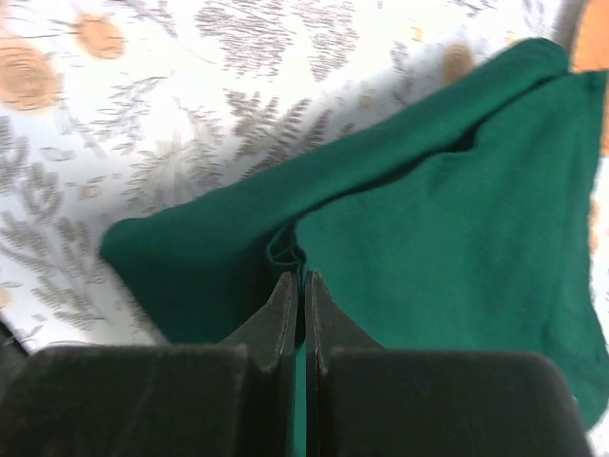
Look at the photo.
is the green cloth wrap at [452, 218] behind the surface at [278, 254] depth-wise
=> yes
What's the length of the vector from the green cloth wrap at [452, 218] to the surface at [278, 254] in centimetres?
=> around 12.7 centimeters
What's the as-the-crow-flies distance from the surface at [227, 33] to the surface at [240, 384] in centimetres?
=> around 21.5 centimeters
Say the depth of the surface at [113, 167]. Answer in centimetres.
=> around 19.4 centimeters
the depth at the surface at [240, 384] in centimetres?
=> around 3.6 centimeters
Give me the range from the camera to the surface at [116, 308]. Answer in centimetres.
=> around 20.8 centimeters
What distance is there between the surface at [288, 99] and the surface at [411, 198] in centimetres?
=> around 9.5 centimeters
